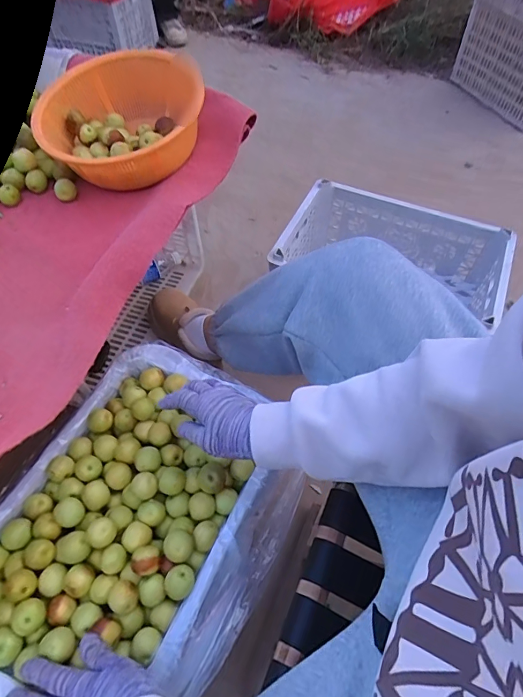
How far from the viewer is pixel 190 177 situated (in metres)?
0.632

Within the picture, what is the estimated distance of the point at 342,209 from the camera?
90.6 cm

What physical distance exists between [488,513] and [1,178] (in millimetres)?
773

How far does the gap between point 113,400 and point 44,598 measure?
0.260 metres

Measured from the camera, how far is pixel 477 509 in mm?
235

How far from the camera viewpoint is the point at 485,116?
1.349m

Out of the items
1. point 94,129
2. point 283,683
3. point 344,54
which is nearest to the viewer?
point 283,683

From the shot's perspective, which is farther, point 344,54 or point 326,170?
point 344,54

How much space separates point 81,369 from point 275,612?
0.496m

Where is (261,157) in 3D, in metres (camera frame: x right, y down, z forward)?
(0.001, -0.564, 1.231)

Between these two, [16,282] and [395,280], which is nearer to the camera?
[395,280]

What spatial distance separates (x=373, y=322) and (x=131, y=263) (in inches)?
12.29

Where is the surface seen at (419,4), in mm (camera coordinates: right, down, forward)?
(450, -982, 1189)

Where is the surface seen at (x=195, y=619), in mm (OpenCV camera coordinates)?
(-73, 299, 460)

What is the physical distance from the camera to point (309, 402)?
427 millimetres

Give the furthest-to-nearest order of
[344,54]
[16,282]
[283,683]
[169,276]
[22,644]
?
[344,54] → [169,276] → [16,282] → [22,644] → [283,683]

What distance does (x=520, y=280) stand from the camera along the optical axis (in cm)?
110.4

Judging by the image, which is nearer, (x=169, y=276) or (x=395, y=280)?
(x=395, y=280)

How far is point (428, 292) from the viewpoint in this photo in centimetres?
48.8

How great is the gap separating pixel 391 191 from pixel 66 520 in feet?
4.124

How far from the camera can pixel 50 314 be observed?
53.6 centimetres

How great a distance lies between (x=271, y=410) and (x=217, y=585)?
23.3cm

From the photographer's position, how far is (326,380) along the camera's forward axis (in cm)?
55.0
